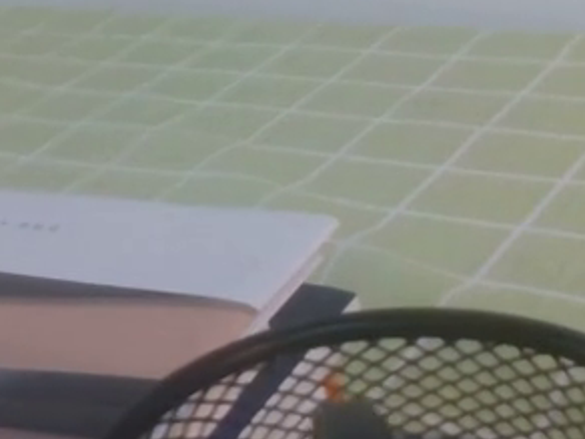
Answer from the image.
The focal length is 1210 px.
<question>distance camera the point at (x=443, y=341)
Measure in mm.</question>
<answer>213mm</answer>
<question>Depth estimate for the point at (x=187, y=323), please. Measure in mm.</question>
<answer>280mm</answer>
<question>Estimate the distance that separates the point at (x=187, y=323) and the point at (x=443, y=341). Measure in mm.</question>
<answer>84mm</answer>
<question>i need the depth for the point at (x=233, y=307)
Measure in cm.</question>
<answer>29cm</answer>
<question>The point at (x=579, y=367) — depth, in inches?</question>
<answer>8in</answer>
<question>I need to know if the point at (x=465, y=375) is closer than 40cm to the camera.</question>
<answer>yep</answer>
